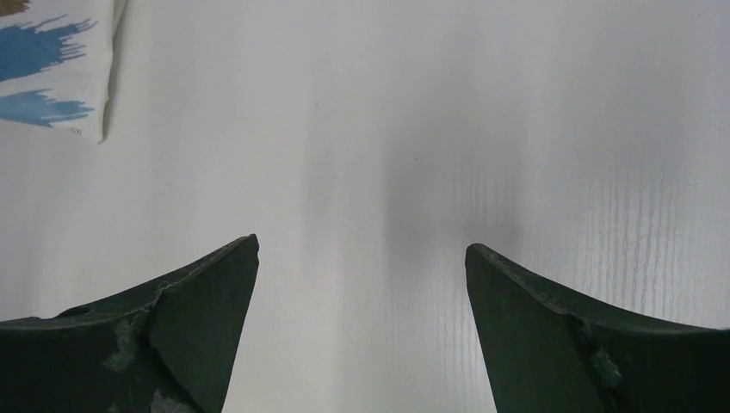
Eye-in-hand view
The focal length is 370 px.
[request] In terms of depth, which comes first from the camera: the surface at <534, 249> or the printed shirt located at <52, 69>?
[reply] The surface at <534, 249>.
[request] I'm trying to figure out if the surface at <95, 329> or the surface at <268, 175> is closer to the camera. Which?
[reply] The surface at <95, 329>.
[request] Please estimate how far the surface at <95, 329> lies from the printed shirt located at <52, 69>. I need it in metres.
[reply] 0.517 metres.
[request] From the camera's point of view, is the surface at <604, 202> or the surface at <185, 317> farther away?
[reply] The surface at <604, 202>.
